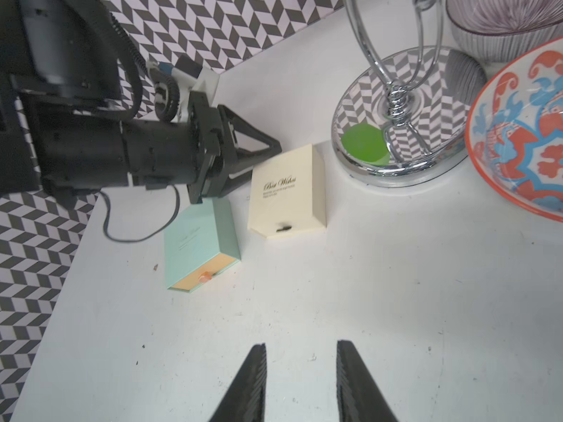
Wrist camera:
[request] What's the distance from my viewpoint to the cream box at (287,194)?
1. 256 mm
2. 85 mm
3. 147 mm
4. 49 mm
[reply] 1. 256 mm
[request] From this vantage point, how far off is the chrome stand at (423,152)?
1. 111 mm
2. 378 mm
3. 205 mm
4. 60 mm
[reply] 3. 205 mm
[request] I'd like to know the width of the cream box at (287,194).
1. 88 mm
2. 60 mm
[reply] 1. 88 mm
